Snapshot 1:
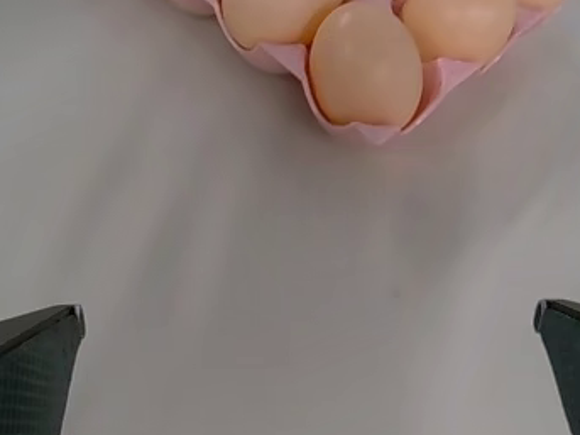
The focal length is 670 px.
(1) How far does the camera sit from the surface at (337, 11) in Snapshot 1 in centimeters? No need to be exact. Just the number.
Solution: 23
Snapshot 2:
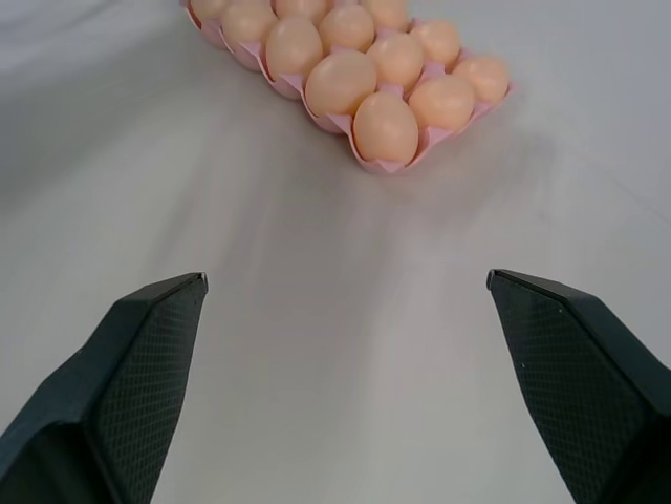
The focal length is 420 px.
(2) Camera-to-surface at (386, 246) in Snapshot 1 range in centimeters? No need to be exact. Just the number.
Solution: 24
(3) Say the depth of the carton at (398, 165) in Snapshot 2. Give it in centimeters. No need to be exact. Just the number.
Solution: 24
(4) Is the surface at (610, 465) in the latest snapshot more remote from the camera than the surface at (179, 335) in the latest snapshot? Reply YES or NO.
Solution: NO.
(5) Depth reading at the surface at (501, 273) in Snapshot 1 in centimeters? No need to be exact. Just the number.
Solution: 23
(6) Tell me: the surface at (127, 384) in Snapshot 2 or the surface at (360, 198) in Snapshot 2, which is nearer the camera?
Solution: surface at (127, 384) in Snapshot 2
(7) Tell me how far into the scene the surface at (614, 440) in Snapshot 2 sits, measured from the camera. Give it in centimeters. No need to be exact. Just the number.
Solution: 6
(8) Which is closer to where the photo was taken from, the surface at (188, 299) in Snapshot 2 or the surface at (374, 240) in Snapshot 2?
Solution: surface at (188, 299) in Snapshot 2
